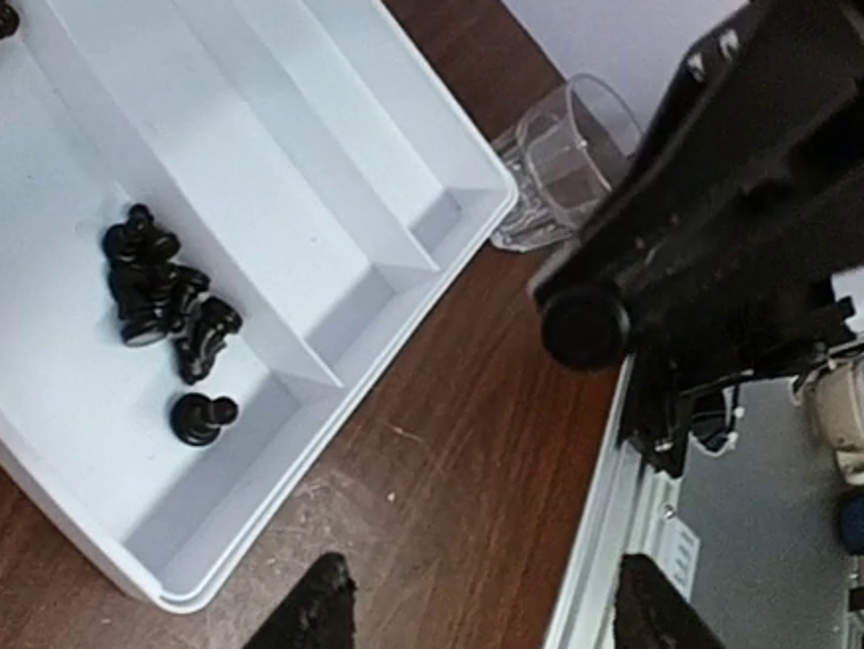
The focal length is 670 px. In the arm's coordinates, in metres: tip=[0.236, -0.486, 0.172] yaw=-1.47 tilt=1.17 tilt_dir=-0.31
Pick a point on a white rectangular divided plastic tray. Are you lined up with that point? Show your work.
White rectangular divided plastic tray: at (206, 66)
Where the gripper would land if it went straight down: (203, 584)
Gap right in the image ≈ -0.037 m
Gap up in the image ≈ 0.215 m
Image right, in the arm's axes = (cos(yaw), sin(yaw)) = (cos(-1.47), sin(-1.47)) = (0.101, -0.995)
Image up, in the arm's axes = (-sin(yaw), cos(yaw)) = (0.995, 0.101)
Move = gap right * image right + gap up * image up = -0.037 * (0.101, -0.995) + 0.215 * (0.995, 0.101) = (0.210, 0.059) m
Target = tip + move = (0.236, -0.486) + (0.210, 0.059) = (0.446, -0.427) m
Distance to move = sqrt(0.210^2 + 0.059^2) = 0.218 m
Lined up (within 0.02 m)? 0.218 >= 0.02, so no
